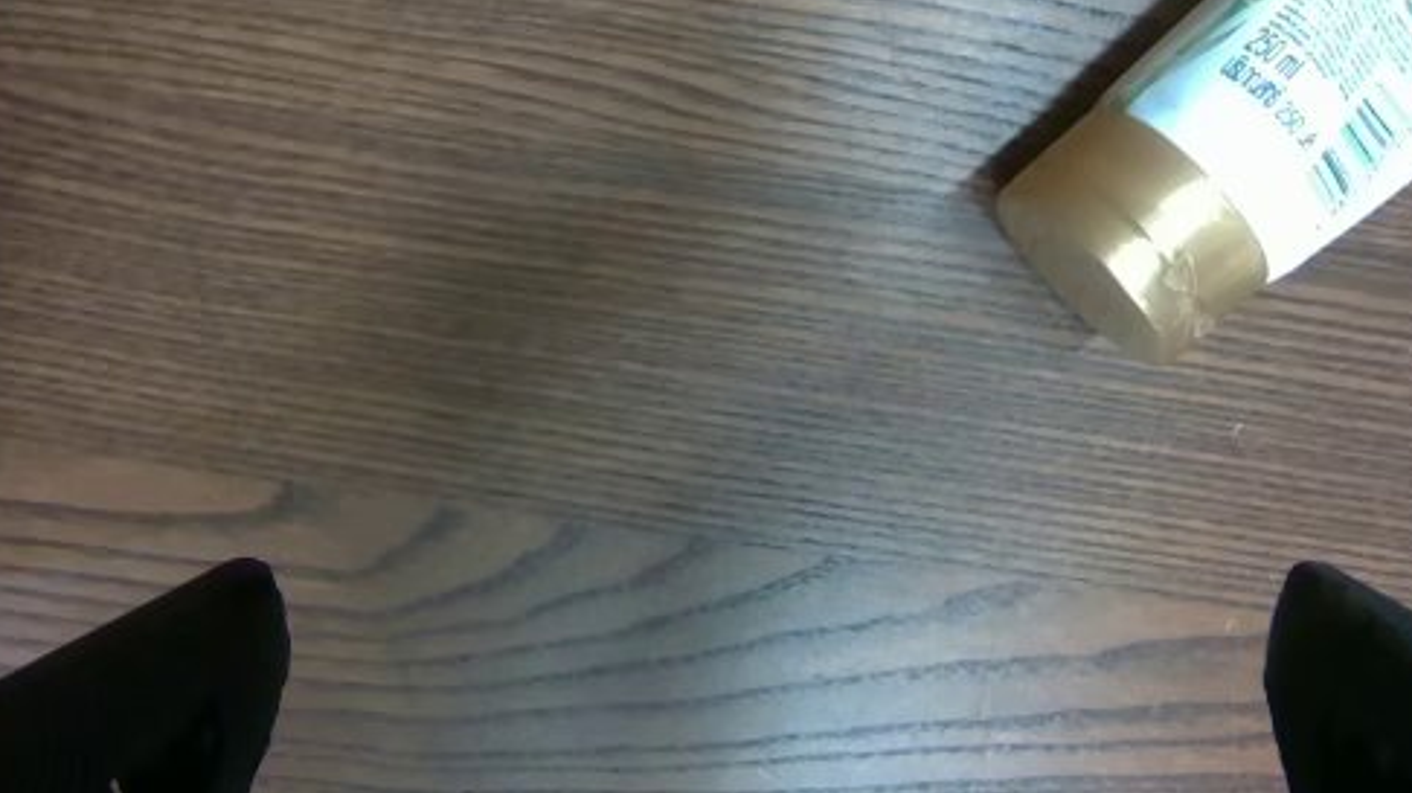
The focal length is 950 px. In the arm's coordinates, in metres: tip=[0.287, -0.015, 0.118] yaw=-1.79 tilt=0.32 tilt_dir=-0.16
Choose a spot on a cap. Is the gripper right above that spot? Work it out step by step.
Cap: pixel (1128, 230)
Where the gripper would land: (770, 350)
Gap right in the picture ≈ 0.065 m
Gap up in the picture ≈ 0.034 m
Picture right, in the arm's axes = (cos(yaw), sin(yaw)) = (cos(-1.79), sin(-1.79)) = (-0.217, -0.976)
Picture up, in the arm's axes = (-sin(yaw), cos(yaw)) = (0.976, -0.217)
Move = gap right × picture right + gap up × picture up = 0.065 × (-0.217, -0.976) + 0.034 × (0.976, -0.217) = (0.019, -0.071) m
Goal = tip + move = (0.287, -0.015) + (0.019, -0.071) = (0.306, -0.086) m
Distance to move = √(0.019² + (-0.071)²) = 0.073 m
Lined up (within 0.02 m)? 0.073 ≥ 0.02, so no
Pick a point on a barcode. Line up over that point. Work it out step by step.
Barcode: pixel (1381, 123)
Where the gripper would land: (770, 350)
Gap right in the picture ≈ 0.112 m
Gap up in the picture ≈ 0.054 m
Picture right, in the arm's axes = (cos(yaw), sin(yaw)) = (cos(-1.79), sin(-1.79)) = (-0.217, -0.976)
Picture up, in the arm's axes = (-sin(yaw), cos(yaw)) = (0.976, -0.217)
Move = gap right × picture right + gap up × picture up = 0.112 × (-0.217, -0.976) + 0.054 × (0.976, -0.217) = (0.028, -0.121) m
Goal = tip + move = (0.287, -0.015) + (0.028, -0.121) = (0.315, -0.136) m
Distance to move = √(0.028² + (-0.121)²) = 0.124 m
Lined up before the move (within 0.02 m)? 0.124 ≥ 0.02, so no
